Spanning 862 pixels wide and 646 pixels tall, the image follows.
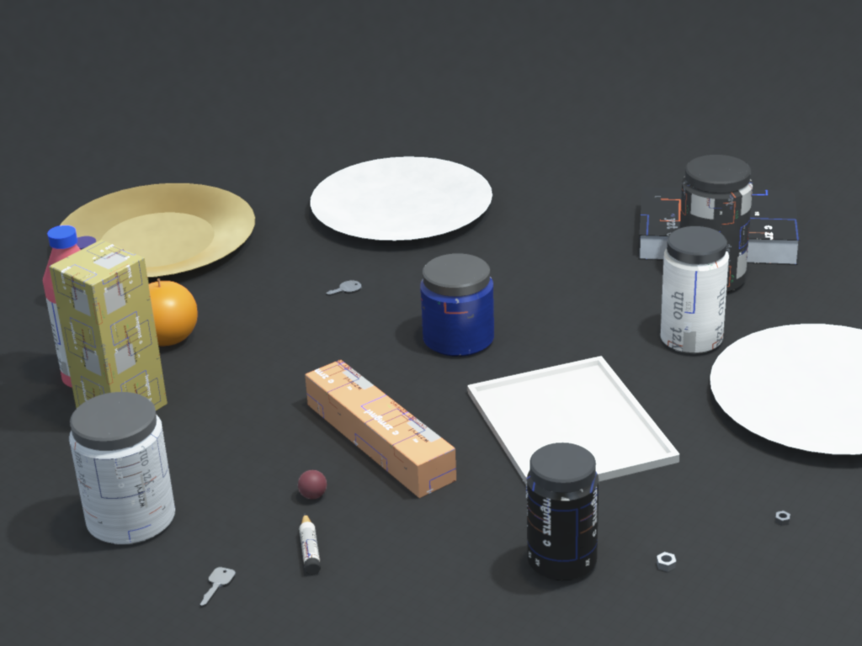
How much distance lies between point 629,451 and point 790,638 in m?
0.30

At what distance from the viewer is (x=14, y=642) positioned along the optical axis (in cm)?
141.5

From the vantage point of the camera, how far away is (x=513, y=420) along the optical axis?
1.67m

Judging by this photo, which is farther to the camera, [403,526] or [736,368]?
[736,368]

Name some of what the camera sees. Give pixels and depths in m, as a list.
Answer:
- ball (312, 484): 1.558 m
- marker (309, 547): 1.489 m

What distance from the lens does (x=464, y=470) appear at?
1.61 m

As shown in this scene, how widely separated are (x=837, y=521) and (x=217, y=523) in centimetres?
60.5

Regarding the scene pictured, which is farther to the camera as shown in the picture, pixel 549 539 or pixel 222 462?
pixel 222 462

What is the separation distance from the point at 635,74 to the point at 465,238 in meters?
0.59

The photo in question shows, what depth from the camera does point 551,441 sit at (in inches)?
64.50

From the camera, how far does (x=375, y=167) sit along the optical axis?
2181 millimetres

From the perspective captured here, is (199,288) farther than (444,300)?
Yes

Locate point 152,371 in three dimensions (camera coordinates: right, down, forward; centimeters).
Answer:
(-30.1, 5.2, 169.7)

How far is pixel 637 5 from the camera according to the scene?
272.6 centimetres

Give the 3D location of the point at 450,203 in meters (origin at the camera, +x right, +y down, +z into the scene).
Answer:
(0.027, -0.160, 2.105)

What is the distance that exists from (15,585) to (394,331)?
0.56m

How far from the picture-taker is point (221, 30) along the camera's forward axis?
8.867 ft

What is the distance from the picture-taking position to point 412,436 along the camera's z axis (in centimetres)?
158.9
